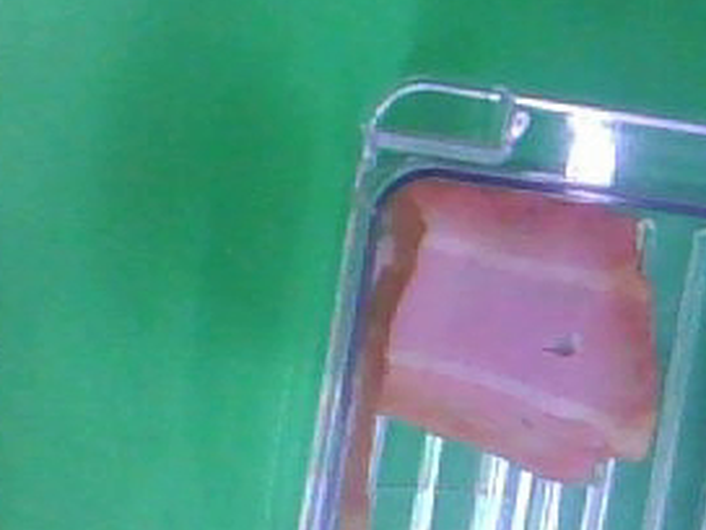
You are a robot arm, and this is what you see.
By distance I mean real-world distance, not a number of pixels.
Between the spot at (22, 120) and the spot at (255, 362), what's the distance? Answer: 5.9 centimeters.
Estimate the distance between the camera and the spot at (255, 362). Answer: 23.4 centimeters.
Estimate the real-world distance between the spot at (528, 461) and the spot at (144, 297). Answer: 7.5 centimeters.
